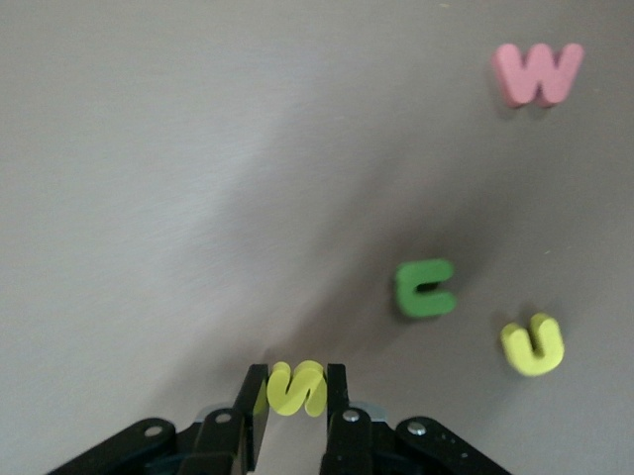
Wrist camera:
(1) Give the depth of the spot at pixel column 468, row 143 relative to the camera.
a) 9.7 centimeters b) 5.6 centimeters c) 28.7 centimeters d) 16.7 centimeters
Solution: d
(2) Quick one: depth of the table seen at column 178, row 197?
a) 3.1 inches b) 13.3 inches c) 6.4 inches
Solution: c
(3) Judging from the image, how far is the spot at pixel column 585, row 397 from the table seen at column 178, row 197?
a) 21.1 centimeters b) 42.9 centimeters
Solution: a
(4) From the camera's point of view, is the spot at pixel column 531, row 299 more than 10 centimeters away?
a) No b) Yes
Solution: b
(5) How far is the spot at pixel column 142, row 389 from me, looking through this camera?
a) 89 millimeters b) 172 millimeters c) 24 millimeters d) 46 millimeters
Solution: b
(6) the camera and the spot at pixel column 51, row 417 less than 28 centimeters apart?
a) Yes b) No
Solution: a
